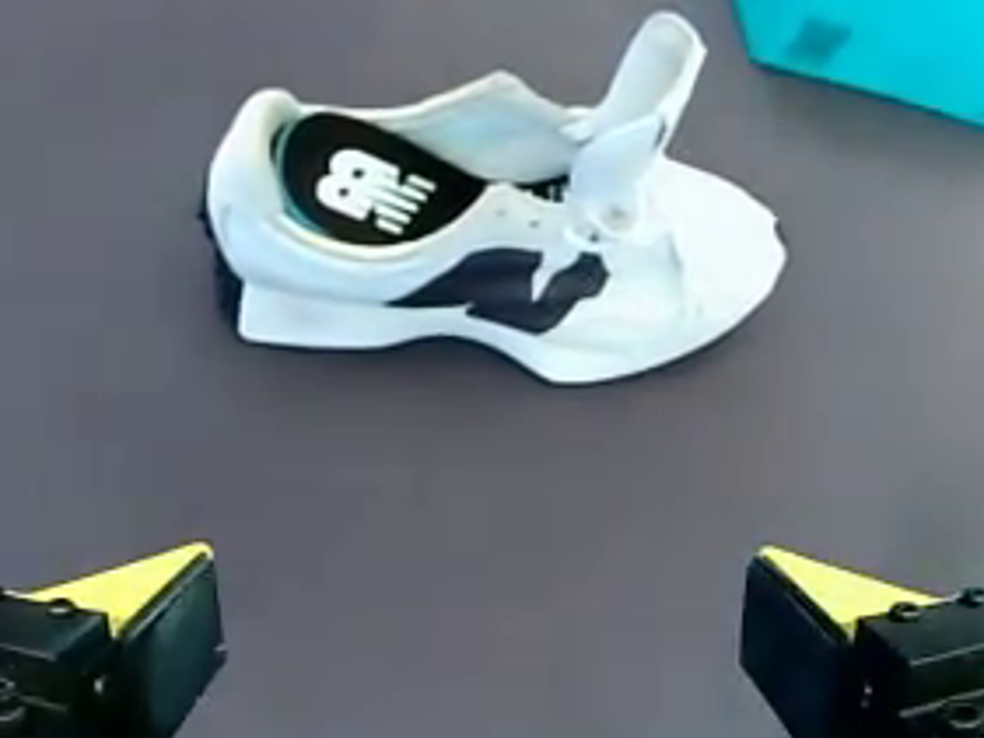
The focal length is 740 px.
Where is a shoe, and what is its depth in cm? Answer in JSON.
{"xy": [520, 222], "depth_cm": 29.1}
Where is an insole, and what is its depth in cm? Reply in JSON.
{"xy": [362, 183], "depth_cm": 30.7}
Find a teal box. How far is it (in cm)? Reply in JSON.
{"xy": [964, 26], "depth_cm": 44.2}
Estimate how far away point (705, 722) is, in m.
0.306
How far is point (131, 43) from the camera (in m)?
0.415
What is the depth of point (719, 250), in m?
0.356
